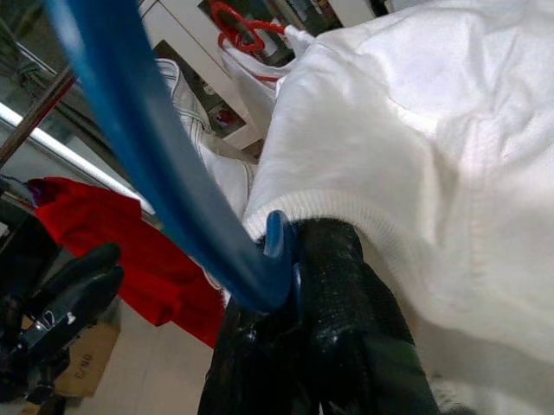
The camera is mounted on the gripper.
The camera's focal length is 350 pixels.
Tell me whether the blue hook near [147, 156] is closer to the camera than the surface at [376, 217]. Yes.
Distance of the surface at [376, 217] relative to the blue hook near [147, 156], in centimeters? 6.1 cm.
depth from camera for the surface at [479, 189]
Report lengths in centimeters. 15.5 cm.
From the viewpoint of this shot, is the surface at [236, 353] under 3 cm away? No.
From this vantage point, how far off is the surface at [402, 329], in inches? 2.4 in.
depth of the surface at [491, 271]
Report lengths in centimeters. 12.6 cm.
